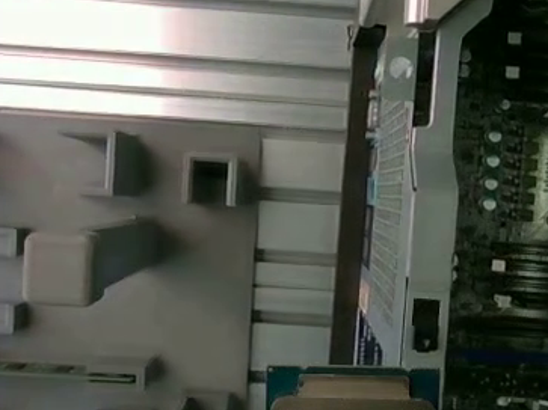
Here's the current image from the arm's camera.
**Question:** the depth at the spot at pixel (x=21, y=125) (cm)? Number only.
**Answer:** 38.7

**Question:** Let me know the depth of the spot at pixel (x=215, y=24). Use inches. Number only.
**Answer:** 15.2

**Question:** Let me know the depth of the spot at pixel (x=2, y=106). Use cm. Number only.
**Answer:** 39.4

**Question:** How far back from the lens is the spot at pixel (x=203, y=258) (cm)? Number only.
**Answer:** 38.4

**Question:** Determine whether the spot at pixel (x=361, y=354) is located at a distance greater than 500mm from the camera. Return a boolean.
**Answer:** false

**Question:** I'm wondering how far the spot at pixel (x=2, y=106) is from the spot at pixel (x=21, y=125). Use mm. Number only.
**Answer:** 21

